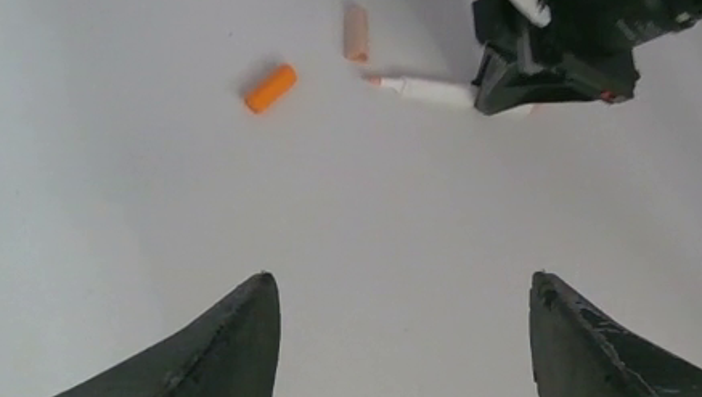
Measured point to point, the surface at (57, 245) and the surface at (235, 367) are 0.245 m apart.
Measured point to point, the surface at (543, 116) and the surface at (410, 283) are 0.146 m apart.
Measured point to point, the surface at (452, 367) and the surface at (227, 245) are 0.135 m apart.
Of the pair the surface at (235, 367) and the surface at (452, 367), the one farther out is the surface at (452, 367).
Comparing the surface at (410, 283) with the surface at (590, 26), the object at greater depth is the surface at (410, 283).
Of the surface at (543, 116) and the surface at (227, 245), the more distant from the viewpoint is the surface at (543, 116).
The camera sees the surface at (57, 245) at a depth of 0.327 m.
